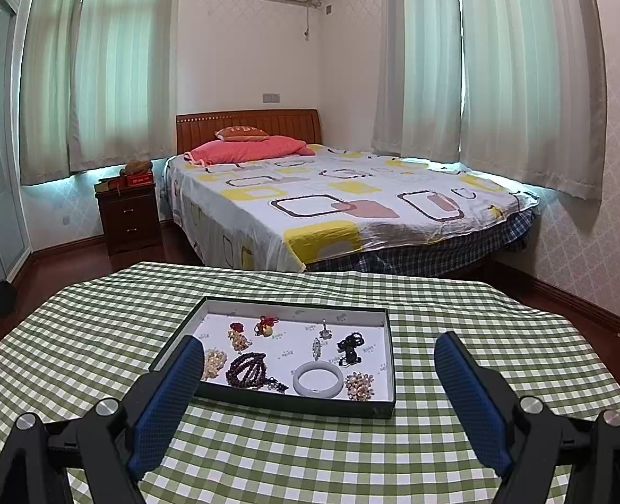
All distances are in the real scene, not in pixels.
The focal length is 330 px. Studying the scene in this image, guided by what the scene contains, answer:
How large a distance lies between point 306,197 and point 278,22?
2.463m

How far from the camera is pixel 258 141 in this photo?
240.8 cm

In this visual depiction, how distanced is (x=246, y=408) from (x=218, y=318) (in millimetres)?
223

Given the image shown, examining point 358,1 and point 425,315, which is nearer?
point 425,315

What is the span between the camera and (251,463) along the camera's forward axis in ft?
0.998

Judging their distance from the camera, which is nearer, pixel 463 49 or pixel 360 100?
pixel 463 49

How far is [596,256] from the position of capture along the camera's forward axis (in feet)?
3.887

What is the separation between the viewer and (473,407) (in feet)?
0.266

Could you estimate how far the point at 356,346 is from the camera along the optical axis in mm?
500

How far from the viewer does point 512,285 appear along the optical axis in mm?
1613

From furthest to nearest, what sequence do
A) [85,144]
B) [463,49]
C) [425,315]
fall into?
[85,144] > [463,49] > [425,315]

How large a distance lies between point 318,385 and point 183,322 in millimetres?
246

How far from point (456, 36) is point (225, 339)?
2055mm

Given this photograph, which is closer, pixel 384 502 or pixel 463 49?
pixel 384 502

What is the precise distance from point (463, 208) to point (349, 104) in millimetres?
1838

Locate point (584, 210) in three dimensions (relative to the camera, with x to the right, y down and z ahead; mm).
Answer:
(1394, -214, 1208)

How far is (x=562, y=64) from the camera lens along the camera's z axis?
1.032 m

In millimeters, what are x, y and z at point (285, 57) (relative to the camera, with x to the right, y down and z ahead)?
(-245, -1860, 2715)

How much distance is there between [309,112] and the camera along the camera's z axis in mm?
2998

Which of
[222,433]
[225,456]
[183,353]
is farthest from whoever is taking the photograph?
[222,433]

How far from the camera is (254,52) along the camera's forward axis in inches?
100.44

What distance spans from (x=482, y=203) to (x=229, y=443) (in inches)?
54.32

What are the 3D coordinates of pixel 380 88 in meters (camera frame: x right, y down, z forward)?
(0.520, -1.210, 2.160)
